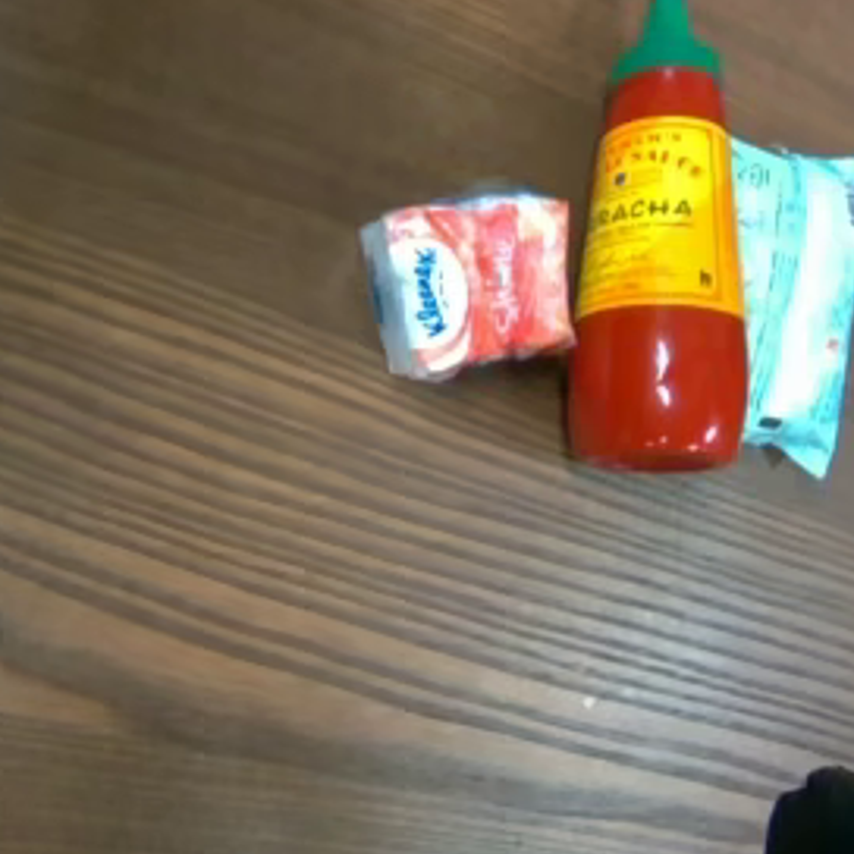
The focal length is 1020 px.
Query: Viewing this photo upside down, on which side of the package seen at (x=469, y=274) does the bottle seen at (x=657, y=362) appear: right or left?
Result: left
Query: In image pixel coordinates, with x growing rightward, does the bottle seen at (x=657, y=362) have a smaller x value than the package?
Result: no
